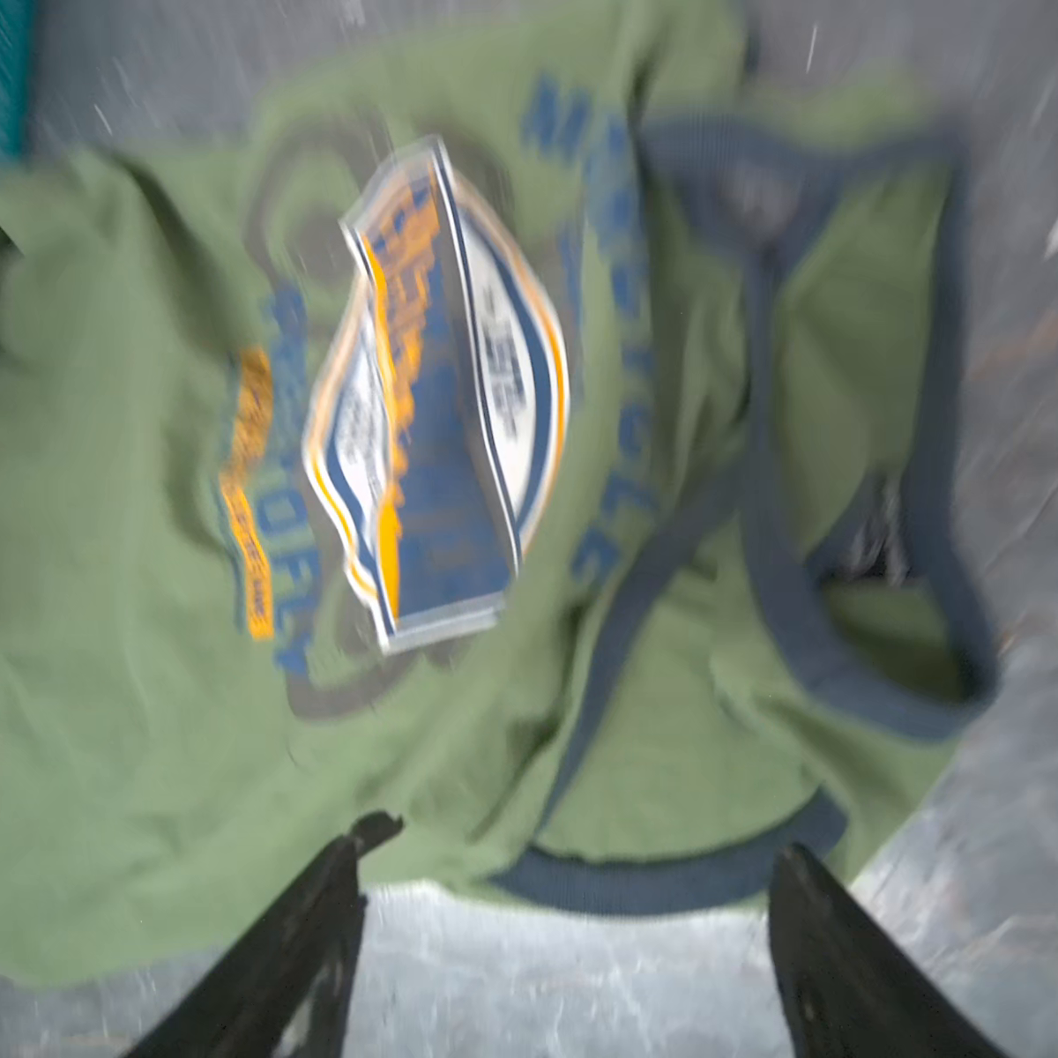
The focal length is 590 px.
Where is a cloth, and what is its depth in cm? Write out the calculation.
Location: (424, 487)
Opposite edges: (362, 55), (460, 890)
Span in the image = √((460 − 362)² + (890 − 55)²) = 841 px
True span ≈ 36.0 cm
Distance from the camera = focal length × true span ÷ span in the image = 590 × 36.0 ÷ 841 = 25.3 cm
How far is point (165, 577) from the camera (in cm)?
29.8
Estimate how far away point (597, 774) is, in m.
0.235
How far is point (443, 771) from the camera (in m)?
0.217
